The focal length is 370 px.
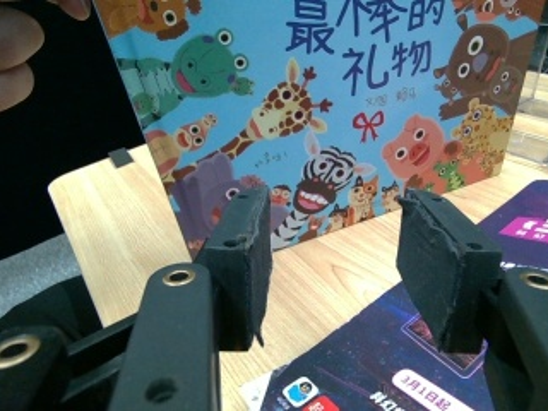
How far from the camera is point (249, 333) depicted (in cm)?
8.2

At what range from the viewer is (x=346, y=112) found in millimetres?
237

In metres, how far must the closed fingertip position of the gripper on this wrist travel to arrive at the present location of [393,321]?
0.096

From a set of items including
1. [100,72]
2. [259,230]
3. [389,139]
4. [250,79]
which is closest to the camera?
[259,230]

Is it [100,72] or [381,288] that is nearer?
[381,288]

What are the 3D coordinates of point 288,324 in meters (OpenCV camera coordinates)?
(0.009, 0.071, 0.222)

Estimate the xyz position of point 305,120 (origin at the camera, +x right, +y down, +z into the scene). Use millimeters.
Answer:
(20, -53, 231)

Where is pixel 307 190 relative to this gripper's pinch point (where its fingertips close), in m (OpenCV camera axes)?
(0.005, -0.019, 0.146)

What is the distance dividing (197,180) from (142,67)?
0.226 ft

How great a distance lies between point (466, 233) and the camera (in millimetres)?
78

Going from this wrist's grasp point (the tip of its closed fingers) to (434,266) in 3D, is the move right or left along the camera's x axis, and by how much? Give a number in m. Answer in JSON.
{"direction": "right", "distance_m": 0.019}

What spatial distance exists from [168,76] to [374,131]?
0.443 feet

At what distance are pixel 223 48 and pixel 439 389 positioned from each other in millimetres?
189

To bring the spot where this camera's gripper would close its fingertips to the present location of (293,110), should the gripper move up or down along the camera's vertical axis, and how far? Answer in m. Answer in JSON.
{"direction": "up", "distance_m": 0.066}

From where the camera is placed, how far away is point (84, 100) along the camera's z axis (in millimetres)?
1213

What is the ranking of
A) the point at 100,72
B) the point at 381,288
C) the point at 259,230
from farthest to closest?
the point at 100,72, the point at 381,288, the point at 259,230

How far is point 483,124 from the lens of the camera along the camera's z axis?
0.911 feet

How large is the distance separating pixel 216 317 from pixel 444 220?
0.183 feet

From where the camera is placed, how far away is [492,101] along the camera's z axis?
270 millimetres

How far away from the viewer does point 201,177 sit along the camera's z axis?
229mm

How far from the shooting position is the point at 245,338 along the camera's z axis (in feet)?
0.268

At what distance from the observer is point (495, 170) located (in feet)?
1.007

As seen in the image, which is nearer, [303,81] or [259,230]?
[259,230]

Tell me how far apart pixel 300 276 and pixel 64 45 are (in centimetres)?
120.0

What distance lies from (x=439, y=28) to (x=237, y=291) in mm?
227

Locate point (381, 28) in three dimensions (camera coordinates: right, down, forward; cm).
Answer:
(6.4, -10.5, 21.5)

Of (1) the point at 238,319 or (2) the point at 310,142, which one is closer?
(1) the point at 238,319
